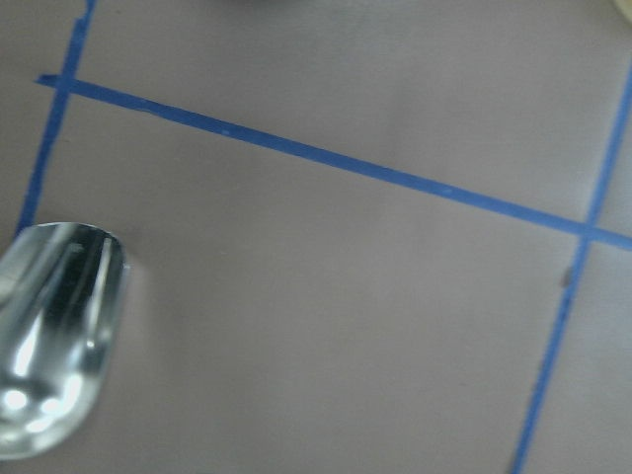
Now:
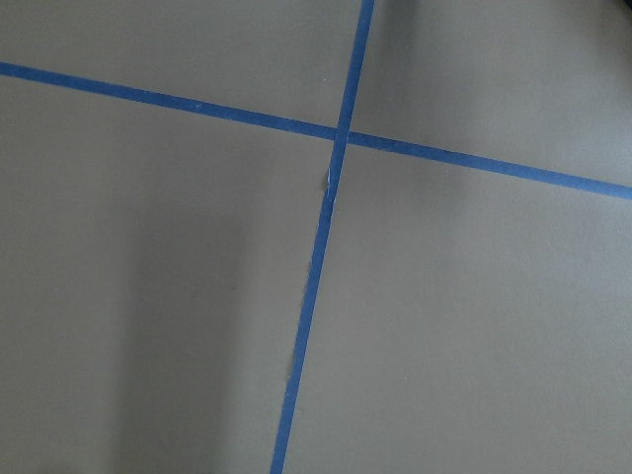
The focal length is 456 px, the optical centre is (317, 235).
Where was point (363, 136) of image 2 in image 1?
[608, 234]
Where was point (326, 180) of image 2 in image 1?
[567, 276]
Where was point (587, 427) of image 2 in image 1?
out of view
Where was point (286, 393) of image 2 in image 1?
out of view
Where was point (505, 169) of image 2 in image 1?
out of view
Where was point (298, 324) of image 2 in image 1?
[526, 422]
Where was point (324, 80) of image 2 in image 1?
[576, 173]
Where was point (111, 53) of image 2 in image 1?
[363, 126]
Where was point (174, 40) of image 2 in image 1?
[431, 118]
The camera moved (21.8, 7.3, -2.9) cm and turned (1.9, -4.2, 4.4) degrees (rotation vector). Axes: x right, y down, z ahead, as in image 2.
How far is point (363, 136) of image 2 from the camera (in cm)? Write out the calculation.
In image 1: (608, 234)
Lens distortion: small
Corrected for the turn = (608, 234) rotated by (-1.9, 4.2, -4.4) degrees = (657, 225)
Disparity in x = 657 − 363 = 294 px
Pixels from centre = 657 − 317 = 340 px
Depth = (focal length × move right − pixels from centre × move ahead) ÷ disparity = (456 × 21.8 − 340 × (-2.9)) ÷ 294 = (9940.8 − (-986)) ÷ 294 = 10926.8 ÷ 294 = 37.2 cm
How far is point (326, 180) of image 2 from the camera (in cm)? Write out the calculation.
In image 1: (567, 276)
Lens distortion: small
Corrected for the turn = (567, 276) rotated by (-1.9, 4.2, -4.4) degrees = (616, 272)
Disparity in x = 616 − 326 = 290 px
Pixels from centre = 616 − 317 = 299 px
Depth = (focal length × move right − pixels from centre × move ahead) ÷ disparity = (456 × 21.8 − 299 × (-2.9)) ÷ 290 = (9940.8 − (-867.1)) ÷ 290 = 10807.9 ÷ 290 = 37.3 cm
